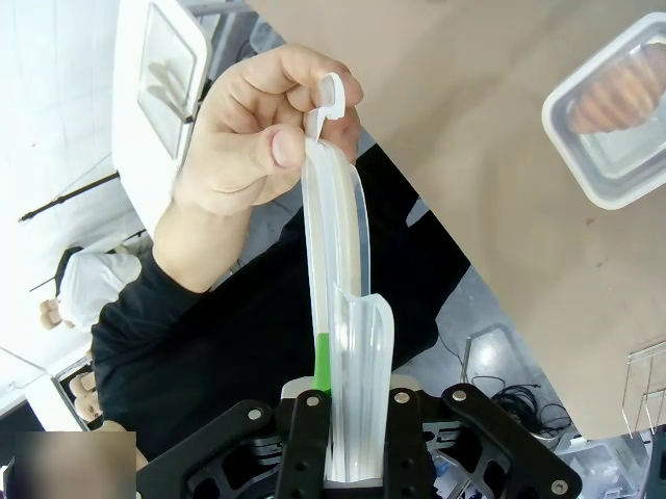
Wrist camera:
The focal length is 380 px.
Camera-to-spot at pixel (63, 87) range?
About 1.55 m.
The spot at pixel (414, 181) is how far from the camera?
About 0.53 m.
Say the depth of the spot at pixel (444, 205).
About 0.52 m.
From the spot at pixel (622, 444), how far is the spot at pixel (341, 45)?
About 2.13 m.
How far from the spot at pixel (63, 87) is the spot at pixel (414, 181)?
About 2.05 m.
